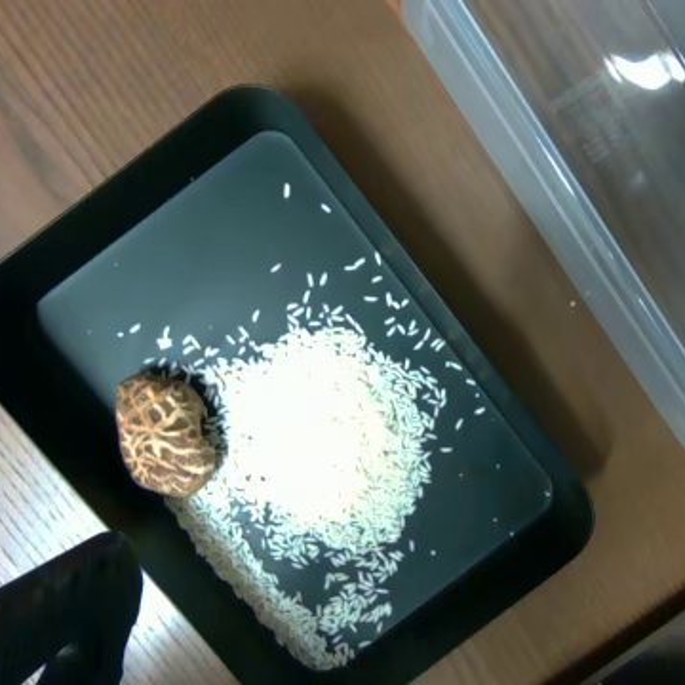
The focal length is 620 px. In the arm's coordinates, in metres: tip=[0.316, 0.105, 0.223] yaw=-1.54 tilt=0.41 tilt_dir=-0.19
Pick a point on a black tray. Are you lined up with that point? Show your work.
Black tray: pixel (50, 311)
Where the gripper would land: (388, 383)
Gap right in the picture ≈ -0.172 m
Gap up in the picture ≈ 0.036 m
Picture right, in the arm's axes = (cos(yaw), sin(yaw)) = (cos(-1.54), sin(-1.54)) = (0.031, -1.000)
Picture up, in the arm's axes = (-sin(yaw), cos(yaw)) = (1.000, 0.031)
Move = gap right × picture right + gap up × picture up = -0.172 × (0.031, -1.000) + 0.036 × (1.000, 0.031) = (0.031, 0.173) m
Target = tip + move = (0.316, 0.105) + (0.031, 0.173) = (0.347, 0.278) m
Length of the move = √(0.031² + 0.173²) = 0.176 m
Lined up (within 0.02 m)? 0.176 ≥ 0.02, so no
